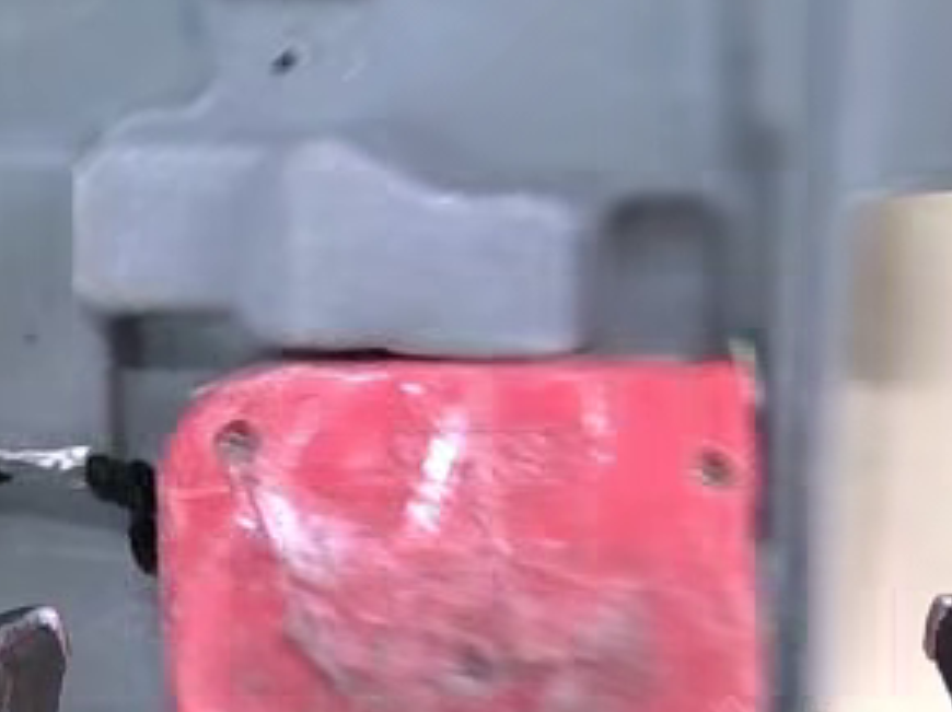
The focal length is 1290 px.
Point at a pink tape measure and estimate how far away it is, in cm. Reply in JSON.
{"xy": [474, 641], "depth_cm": 10.9}
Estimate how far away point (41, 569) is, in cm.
13.0
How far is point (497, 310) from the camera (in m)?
0.126
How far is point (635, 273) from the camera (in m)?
0.130
